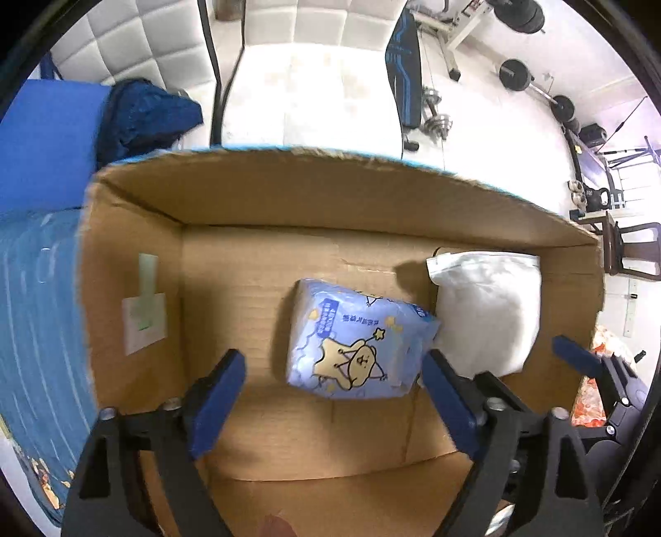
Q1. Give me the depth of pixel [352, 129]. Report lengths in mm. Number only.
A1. 536

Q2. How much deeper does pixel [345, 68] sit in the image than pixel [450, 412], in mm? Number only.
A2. 451

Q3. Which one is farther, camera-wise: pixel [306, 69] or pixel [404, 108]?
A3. pixel [404, 108]

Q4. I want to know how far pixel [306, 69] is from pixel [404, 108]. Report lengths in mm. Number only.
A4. 570

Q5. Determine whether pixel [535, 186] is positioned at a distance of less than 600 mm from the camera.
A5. no

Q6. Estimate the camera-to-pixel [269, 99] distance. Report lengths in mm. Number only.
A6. 498

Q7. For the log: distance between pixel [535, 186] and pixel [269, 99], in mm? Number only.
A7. 1649

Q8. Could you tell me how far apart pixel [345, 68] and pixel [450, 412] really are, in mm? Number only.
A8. 786

